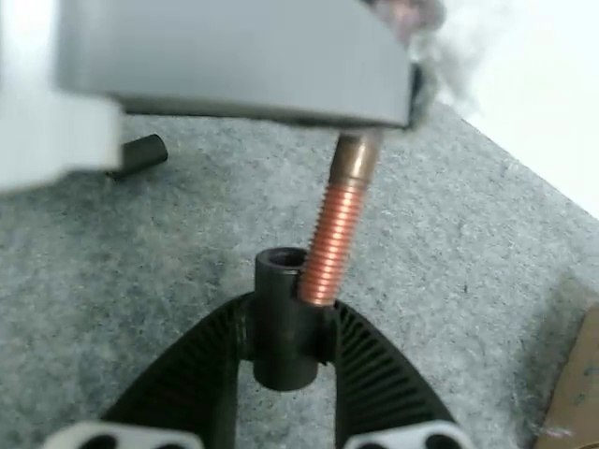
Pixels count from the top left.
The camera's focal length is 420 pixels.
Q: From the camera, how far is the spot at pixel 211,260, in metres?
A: 0.224 m.
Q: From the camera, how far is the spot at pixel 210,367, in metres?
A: 0.093 m.
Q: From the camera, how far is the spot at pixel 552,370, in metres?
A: 0.254 m.
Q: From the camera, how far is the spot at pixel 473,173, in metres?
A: 0.376 m.
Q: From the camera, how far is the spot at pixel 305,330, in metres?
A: 0.116 m.
